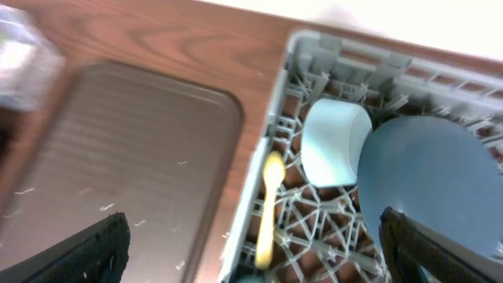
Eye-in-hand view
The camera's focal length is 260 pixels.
(1) In this image, how far are the gripper's fingertips from the white bowl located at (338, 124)?
(A) 0.231 meters
(B) 0.447 meters
(C) 0.119 meters
Solution: A
(2) I need to center on the large dark brown serving tray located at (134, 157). Shift left or right?
(A) right
(B) left
Solution: B
(3) Distance the end effector must still advance to come level with the large dark brown serving tray?
(A) 0.278 meters
(B) 0.186 meters
Solution: A
